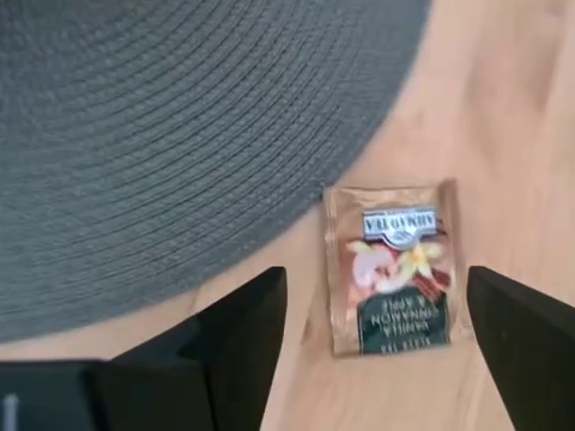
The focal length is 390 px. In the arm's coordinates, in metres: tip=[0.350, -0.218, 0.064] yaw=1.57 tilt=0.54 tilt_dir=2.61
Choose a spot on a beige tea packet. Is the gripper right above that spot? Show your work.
Beige tea packet: at (392, 281)
Going straight down, the gripper lands at: (328, 278)
Gap right in the image ≈ 0.028 m
Gap up in the image ≈ -0.002 m
Image right, in the arm's axes = (cos(yaw), sin(yaw)) = (cos(1.57), sin(1.57)) = (0.001, 1.000)
Image up, in the arm's axes = (-sin(yaw), cos(yaw)) = (-1.000, 0.001)
Move = gap right × image right + gap up × image up = 0.028 × (0.001, 1.000) + (-0.002) × (-1.000, 0.001) = (0.002, 0.028) m
Goal = tip + move = (0.350, -0.218) + (0.002, 0.028) = (0.352, -0.190) m
Length of the move = √(0.002² + 0.028²) = 0.028 m
Lined up (within 0.02 m)? 0.028 ≥ 0.02, so no
